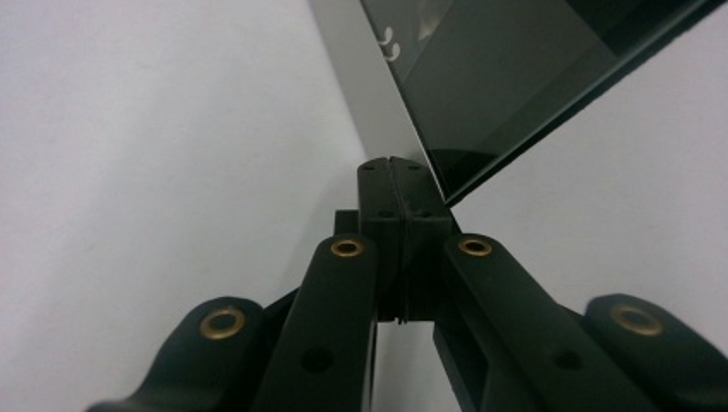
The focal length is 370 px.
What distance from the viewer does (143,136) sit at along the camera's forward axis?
12.2 centimetres

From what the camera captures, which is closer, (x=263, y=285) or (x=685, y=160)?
(x=263, y=285)

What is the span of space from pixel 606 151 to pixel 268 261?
0.126 m

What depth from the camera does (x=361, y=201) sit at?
0.091 m

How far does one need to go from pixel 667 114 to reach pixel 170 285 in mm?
188

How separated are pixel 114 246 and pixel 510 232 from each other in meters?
0.123

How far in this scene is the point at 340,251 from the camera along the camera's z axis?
0.258 feet

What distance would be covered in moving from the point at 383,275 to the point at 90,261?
8.7cm

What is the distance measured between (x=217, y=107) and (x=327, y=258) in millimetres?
83

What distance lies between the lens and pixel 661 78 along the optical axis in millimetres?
149

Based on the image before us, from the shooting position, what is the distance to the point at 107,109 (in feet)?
0.411

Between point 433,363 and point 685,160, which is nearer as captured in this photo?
point 433,363

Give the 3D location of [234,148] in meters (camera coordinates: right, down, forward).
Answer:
(-0.043, -0.019, 0.124)

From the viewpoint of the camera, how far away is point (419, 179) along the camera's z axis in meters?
0.101

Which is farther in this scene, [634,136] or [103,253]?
[634,136]

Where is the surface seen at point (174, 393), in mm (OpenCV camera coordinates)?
(-24, 24, 47)

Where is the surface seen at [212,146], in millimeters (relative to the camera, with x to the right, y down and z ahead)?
(-50, -20, 123)

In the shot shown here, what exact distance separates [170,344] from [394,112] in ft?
0.317

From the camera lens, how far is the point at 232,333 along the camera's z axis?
56 millimetres

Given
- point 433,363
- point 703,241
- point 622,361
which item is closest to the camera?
point 622,361

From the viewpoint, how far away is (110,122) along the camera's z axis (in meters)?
0.123

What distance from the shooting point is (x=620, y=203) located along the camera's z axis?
0.129 meters

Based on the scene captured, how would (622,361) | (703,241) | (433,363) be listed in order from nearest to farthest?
(622,361), (433,363), (703,241)
